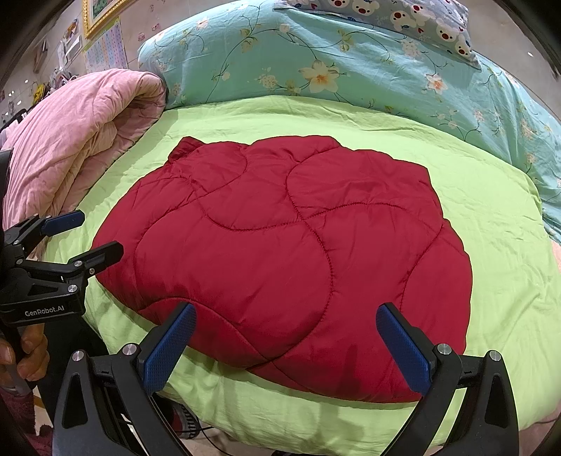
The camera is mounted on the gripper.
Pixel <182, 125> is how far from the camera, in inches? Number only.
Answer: 22.0
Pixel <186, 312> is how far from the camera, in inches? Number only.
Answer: 4.0
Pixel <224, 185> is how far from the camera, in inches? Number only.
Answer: 9.8
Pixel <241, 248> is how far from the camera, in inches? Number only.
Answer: 7.1
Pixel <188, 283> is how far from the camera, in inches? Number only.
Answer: 6.7
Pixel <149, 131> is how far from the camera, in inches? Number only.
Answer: 23.3
